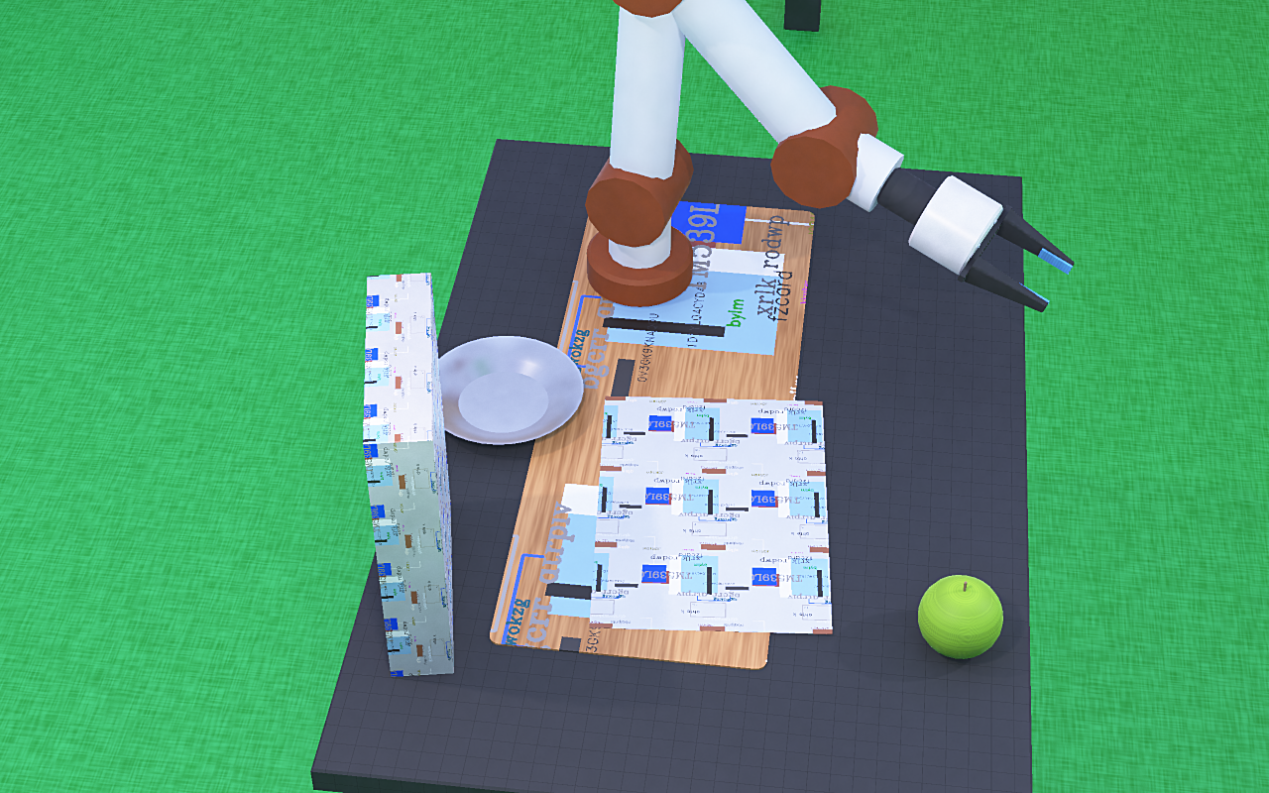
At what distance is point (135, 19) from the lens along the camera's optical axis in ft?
14.053

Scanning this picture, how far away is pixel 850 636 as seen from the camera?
1.836 metres

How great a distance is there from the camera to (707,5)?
1935 millimetres

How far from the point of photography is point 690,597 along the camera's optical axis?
6.127 ft

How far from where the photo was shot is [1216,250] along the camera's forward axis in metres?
3.731

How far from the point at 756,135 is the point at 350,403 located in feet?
3.321

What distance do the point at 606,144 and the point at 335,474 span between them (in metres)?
0.969

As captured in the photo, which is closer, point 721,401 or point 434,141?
point 721,401

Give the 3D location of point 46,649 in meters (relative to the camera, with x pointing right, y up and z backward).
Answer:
(-0.845, -0.364, -3.056)

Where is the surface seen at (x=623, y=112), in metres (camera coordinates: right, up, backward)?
(-0.011, 0.271, -2.031)

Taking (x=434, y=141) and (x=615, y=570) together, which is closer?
(x=615, y=570)

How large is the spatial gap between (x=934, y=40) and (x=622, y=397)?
2.359 metres

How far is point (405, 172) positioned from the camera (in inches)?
153.57

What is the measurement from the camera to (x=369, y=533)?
322.5 cm

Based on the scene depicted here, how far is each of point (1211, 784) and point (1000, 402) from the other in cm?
106.1

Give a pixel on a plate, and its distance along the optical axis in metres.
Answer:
(508, 390), 2.061 metres

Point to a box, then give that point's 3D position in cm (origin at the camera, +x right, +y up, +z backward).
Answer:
[408, 473], at (-17.4, -5.9, -164.3)

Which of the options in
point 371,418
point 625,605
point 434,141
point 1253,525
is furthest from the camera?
point 434,141

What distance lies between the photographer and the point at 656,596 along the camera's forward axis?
1868 millimetres
